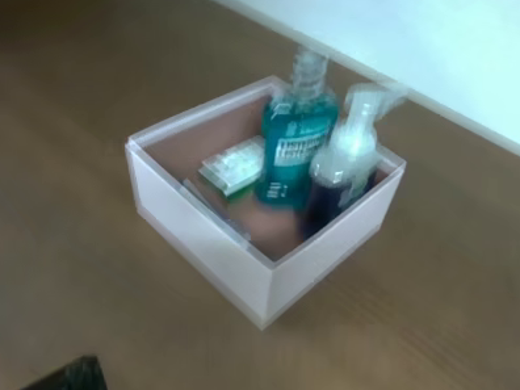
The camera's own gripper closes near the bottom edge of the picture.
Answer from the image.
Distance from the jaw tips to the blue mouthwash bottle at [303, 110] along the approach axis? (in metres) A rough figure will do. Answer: 0.33 m
